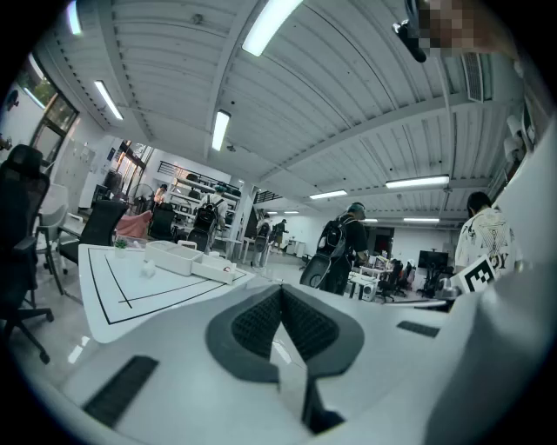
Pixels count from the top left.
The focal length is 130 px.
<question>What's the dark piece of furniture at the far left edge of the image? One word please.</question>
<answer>Chair</answer>
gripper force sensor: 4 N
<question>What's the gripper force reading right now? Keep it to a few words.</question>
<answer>4 N</answer>
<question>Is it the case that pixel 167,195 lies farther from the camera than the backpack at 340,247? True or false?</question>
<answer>true</answer>
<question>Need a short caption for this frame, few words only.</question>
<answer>Gripper view of a busy workshop office</answer>
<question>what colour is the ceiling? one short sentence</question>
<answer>The ceiling is a pale grey-white.</answer>
